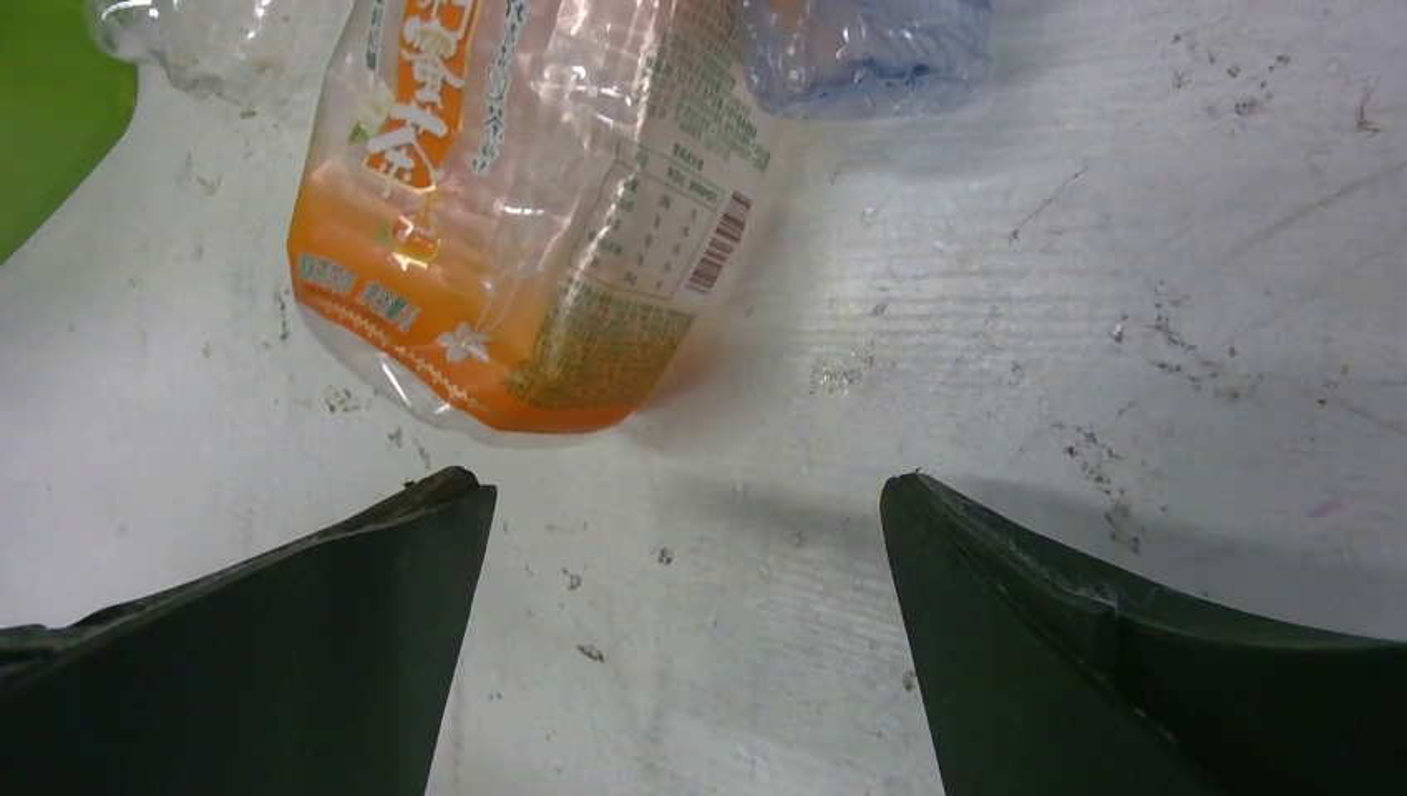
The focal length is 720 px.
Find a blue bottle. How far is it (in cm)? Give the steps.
Location: (863, 42)
Edge pixels: (745, 59), (988, 59)
Apparent size = 988 − 745 = 243 px
True size ≈ 5.0 cm
Depth = focal length × true size / apparent size = 720 × 5.0 / 243 = 14.8 cm
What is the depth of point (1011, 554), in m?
0.10
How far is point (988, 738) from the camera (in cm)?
9.8
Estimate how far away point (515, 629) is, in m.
0.25
